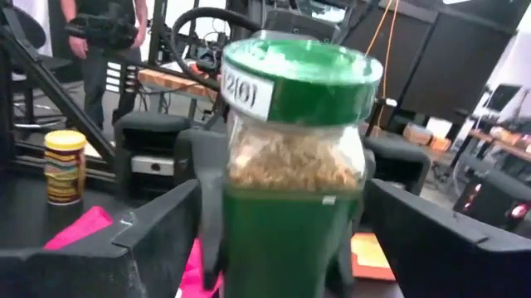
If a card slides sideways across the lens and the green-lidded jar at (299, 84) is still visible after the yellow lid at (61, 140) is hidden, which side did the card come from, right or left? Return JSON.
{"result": "left"}

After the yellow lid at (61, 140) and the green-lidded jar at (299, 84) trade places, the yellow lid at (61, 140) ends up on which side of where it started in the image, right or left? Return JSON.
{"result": "right"}

